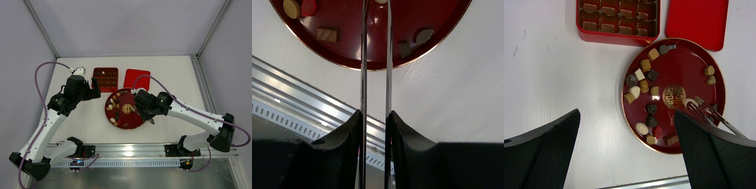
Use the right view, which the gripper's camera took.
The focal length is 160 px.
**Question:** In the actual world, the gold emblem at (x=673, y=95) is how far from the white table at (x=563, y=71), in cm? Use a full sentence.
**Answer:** In the real scene, the gold emblem at (x=673, y=95) and the white table at (x=563, y=71) are separated by 28.7 centimeters, point to point.

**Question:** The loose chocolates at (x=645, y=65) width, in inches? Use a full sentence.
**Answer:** A gripper closing on the loose chocolates at (x=645, y=65) needs an opening of about 0.9 inches.

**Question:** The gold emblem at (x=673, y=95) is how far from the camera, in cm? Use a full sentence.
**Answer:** The camera sees the gold emblem at (x=673, y=95) at a depth of 42.2 centimeters.

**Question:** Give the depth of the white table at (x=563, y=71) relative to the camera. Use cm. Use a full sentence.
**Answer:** The distance from the camera to the white table at (x=563, y=71) is 35.6 centimeters.

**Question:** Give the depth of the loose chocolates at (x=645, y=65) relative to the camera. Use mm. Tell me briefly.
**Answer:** The loose chocolates at (x=645, y=65) sits 377 millimeters from the camera.

